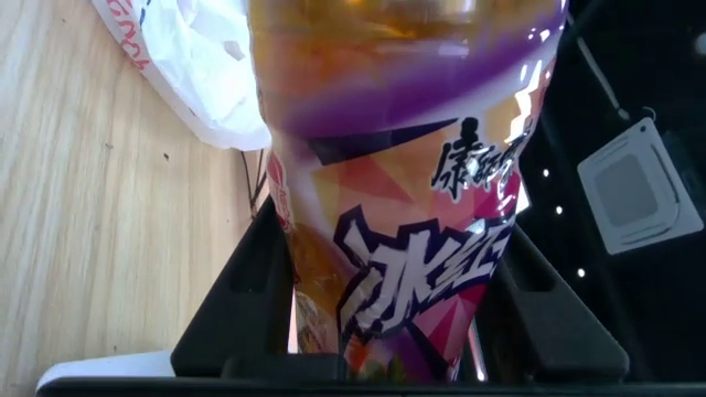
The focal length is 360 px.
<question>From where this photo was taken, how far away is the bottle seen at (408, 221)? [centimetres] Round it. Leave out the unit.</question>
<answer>7</answer>
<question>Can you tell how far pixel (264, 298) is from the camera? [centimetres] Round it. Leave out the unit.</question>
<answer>8</answer>
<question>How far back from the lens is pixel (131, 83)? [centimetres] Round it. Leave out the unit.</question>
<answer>21</answer>
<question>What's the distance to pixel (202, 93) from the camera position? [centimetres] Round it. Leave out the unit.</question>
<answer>20</answer>
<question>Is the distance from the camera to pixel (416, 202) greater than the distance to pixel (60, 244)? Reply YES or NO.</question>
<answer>NO</answer>
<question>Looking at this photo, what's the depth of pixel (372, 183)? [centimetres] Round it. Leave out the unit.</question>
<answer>6</answer>
